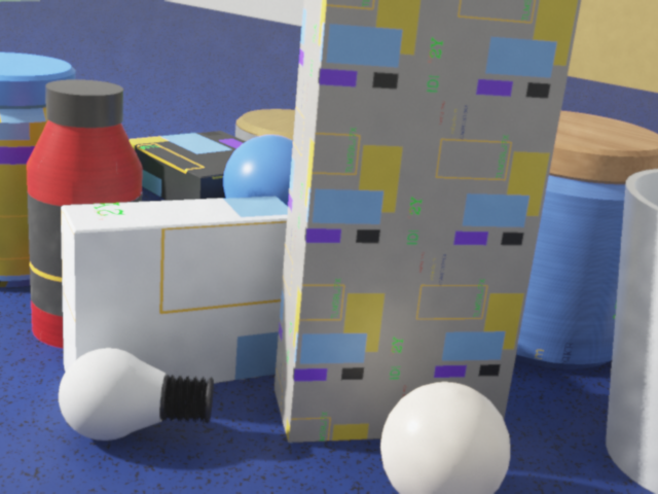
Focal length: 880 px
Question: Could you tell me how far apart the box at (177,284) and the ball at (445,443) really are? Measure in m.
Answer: The box at (177,284) and the ball at (445,443) sit about 0.123 metres from each other.

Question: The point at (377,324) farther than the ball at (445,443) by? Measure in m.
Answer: Along the optical axis, the point at (377,324) lies beyond the ball at (445,443) by 0.041 metres.

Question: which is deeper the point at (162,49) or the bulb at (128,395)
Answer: Out of the point at (162,49) and the bulb at (128,395), the one further from the camera is the point at (162,49).

